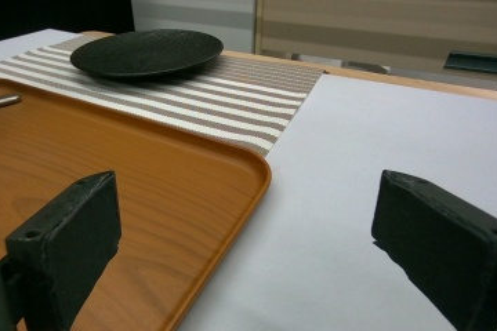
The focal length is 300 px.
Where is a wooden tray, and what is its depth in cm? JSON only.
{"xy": [10, 155], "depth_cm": 24.9}
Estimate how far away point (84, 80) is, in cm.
38.5
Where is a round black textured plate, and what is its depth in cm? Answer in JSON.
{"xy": [156, 51], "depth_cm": 45.2}
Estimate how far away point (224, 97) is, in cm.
33.9
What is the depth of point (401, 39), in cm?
120.2
